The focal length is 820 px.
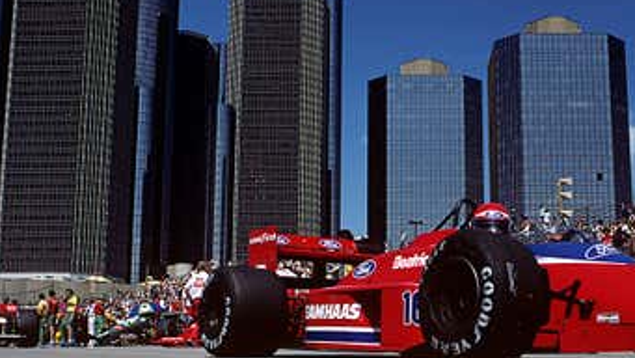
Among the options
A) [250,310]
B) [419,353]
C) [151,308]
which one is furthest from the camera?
[151,308]

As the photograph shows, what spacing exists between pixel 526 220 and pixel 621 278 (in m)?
16.6

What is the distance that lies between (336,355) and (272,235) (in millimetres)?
1439

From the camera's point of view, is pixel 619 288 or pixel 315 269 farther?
pixel 315 269

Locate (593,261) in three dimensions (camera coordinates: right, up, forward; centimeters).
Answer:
(191, -58, 554)

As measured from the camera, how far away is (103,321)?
24979 mm

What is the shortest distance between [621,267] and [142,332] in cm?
1856

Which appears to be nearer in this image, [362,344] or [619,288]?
[619,288]

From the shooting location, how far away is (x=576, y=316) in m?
5.51

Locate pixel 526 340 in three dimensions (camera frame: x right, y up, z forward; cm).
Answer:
(126, -97, 490)

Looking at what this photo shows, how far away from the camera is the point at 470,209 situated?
24.1 feet

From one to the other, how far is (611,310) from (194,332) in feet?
30.4

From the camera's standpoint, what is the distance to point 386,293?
6817mm

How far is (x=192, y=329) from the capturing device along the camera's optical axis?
45.0 feet

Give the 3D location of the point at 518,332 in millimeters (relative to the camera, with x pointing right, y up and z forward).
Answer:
(1205, -919, 4852)

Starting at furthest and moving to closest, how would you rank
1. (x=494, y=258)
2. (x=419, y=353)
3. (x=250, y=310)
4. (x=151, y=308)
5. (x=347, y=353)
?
(x=151, y=308), (x=347, y=353), (x=250, y=310), (x=419, y=353), (x=494, y=258)

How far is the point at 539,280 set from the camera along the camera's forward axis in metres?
4.90

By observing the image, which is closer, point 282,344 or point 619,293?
point 619,293

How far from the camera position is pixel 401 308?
6.66 metres

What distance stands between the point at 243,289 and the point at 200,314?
2.28 ft

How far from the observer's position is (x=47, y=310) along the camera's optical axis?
2561 cm

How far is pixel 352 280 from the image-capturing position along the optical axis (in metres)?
7.64

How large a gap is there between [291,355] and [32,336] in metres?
13.4
